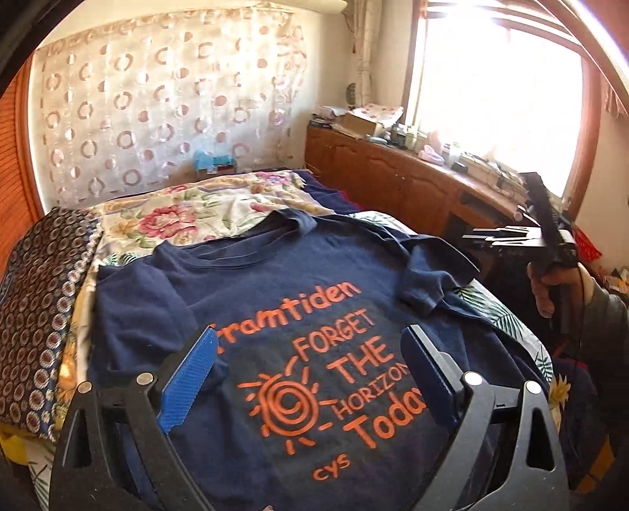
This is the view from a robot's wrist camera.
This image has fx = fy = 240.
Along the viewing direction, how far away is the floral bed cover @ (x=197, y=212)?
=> Around 92.5cm.
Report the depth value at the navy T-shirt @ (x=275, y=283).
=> Around 28.9cm.
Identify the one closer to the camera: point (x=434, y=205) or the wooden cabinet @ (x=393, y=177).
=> Point (x=434, y=205).
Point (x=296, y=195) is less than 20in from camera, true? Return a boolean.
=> False
